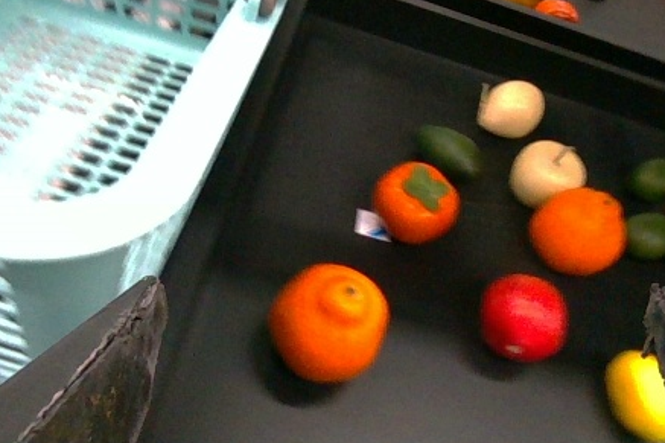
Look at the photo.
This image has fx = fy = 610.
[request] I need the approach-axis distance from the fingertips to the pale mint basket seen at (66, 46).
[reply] 37.3 centimetres along the approach axis.
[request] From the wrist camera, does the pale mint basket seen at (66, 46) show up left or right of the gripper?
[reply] Going by the photo, left.
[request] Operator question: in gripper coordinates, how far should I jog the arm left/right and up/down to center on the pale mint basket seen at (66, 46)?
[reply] You'd move 22.6 centimetres left and 7.8 centimetres down.
